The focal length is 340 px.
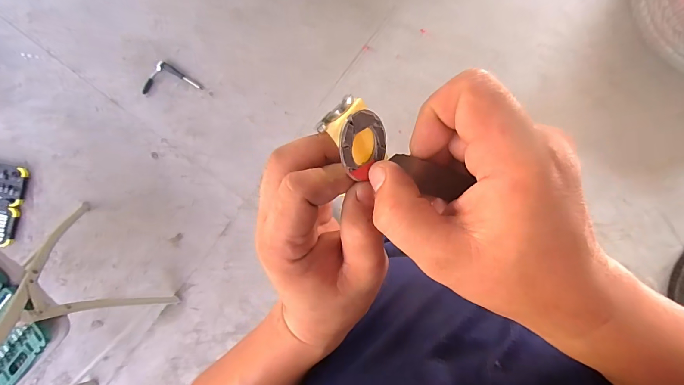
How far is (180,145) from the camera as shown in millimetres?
1361

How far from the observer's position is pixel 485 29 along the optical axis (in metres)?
1.36

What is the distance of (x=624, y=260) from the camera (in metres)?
1.34

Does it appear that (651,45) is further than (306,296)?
Yes

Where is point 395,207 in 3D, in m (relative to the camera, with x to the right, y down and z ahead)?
(0.026, 0.008, 0.169)

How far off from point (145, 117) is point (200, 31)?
423mm

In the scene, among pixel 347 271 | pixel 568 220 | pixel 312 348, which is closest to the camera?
pixel 568 220

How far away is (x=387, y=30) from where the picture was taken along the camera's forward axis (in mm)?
1391

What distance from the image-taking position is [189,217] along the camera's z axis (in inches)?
56.99

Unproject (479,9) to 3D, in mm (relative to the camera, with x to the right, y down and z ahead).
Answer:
(548, -730, 1371)

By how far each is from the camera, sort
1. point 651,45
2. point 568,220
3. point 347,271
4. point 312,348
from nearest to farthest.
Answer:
point 568,220
point 347,271
point 312,348
point 651,45

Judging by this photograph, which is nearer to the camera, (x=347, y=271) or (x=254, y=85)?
(x=347, y=271)

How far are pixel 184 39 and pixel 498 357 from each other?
5.277 feet

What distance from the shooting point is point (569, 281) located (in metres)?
0.16

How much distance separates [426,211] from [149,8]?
5.605ft

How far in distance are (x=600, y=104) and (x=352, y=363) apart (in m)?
1.51

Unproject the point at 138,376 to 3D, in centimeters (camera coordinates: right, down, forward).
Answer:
(-85.3, 77.0, 144.2)

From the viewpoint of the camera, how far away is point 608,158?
1321 millimetres

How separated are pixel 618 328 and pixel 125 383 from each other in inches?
70.11

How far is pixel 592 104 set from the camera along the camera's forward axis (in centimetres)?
130.2

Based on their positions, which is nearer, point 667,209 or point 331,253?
point 331,253

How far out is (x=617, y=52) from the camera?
129.5 cm

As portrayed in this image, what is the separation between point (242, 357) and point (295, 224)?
0.508 feet
